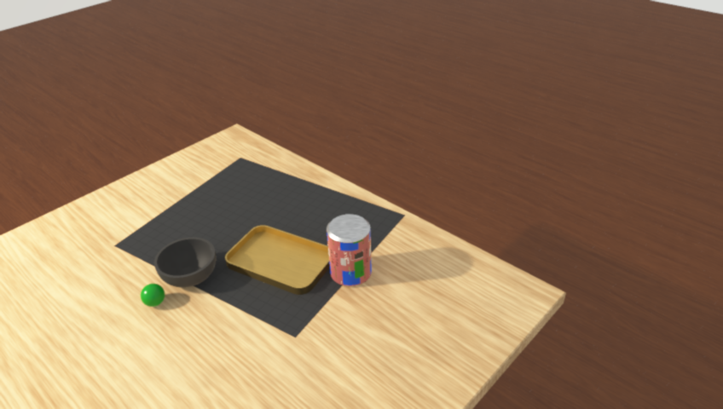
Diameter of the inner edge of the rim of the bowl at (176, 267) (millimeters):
96
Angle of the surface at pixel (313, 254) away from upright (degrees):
90
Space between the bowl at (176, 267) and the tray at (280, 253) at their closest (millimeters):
19
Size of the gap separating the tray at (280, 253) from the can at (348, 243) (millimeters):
5
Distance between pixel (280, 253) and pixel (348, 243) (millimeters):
191
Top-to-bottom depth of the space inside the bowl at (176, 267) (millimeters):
45
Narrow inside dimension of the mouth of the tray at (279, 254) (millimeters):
113
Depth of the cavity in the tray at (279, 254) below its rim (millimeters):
14
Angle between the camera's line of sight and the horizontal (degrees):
37
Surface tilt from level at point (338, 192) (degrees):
1
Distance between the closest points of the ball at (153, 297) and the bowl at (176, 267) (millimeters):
10
